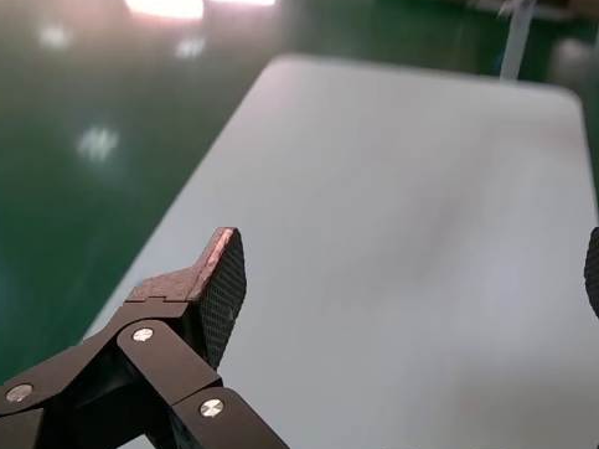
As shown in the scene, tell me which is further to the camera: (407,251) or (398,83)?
(398,83)

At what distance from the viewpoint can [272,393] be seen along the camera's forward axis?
1.710ft

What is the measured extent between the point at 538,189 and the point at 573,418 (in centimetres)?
32.4

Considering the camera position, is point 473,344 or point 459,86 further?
point 459,86

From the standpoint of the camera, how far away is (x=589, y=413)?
49.7 cm

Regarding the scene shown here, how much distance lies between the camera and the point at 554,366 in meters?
0.53

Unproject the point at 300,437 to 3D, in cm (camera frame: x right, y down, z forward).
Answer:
(0.3, 19.2, 49.3)

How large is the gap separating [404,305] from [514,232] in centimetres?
18.7

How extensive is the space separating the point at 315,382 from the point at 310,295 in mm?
99

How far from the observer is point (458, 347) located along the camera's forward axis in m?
0.55

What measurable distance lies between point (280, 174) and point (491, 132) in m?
0.33

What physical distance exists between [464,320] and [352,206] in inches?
7.94

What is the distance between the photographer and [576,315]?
56.6 centimetres

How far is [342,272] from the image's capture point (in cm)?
61.2

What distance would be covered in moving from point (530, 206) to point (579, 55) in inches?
65.07

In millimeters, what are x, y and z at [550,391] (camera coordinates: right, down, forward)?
(251, 168, 514)

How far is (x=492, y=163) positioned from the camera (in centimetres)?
74.1

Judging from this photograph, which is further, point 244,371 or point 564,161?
point 564,161

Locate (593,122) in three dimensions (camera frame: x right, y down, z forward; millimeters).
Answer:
(987, -344, 1691)

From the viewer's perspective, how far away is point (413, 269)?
61.4cm

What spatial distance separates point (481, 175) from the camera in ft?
2.38
